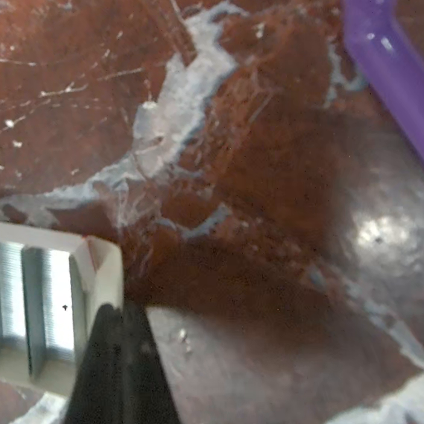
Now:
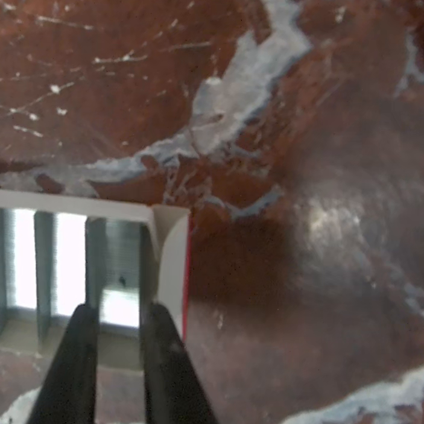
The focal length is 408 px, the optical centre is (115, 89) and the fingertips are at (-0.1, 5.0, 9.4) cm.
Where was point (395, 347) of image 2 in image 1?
[367, 369]
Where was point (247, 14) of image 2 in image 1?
[172, 38]
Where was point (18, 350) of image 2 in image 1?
out of view
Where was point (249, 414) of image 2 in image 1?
out of view
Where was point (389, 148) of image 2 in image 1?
[329, 159]
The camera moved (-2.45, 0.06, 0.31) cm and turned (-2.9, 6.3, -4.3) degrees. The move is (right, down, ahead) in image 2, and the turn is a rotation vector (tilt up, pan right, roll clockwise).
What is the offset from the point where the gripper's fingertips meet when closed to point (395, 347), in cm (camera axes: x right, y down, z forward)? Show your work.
In image 1: (367, 369)
Lens distortion: small
With the camera's turn undone = (367, 369) rotated by (2.9, -6.3, 4.3) degrees = (283, 340)
Parallax in x = 283 - 395 = -112 px
Pixels from centre = 283 - 115 = 168 px
Depth = (focal length * move right - pixels from centre * move ahead) / parallax = (408 * (-2.45) - 168 * 0.31) / (-112) = (-999.6 - 52.08) / (-112) = -1051.68 / (-112) = 9.4 cm
Right of the camera ~ 6.5 cm
Down from the camera ~ 5.5 cm
Offset = (right, down, depth) - fingertips = (6.5, 5.5, 9.4) - (-0.1, 5.0, 9.4) = (6.6, 0.5, 0.0) cm
Would the fingertips close on that exact spot? no
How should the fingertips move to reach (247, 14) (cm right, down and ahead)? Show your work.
In image 1: (172, 38)
Lens distortion: small
With the camera's turn undone = (172, 38) rotated by (2.9, -6.3, 4.3) degrees = (131, 20)
Parallax in x = 131 - 247 = -116 px
Pixels from centre = 131 - 115 = 16 px
Depth = (focal length * move right - pixels from centre * move ahead) / parallax = (408 * (-2.45) - 16 * 0.31) / (-116) = (-999.6 - 4.96) / (-116) = -1004.56 / (-116) = 8.7 cm
Right of the camera = (x - centre x) * depth / focal length = (247 - 115) * 8.7 / 408 = 2.8 cm
Down from the camera = (y - centre y) * depth / focal length = (14 - 89) * 8.7 / 408 = -1.6 cm
Offset = (right, down, depth) - fingertips = (2.8, -1.6, 8.7) - (-0.1, 5.0, 9.4) = (2.9, -6.6, -0.7) cm
Would the fingertips close on that exact spot? no
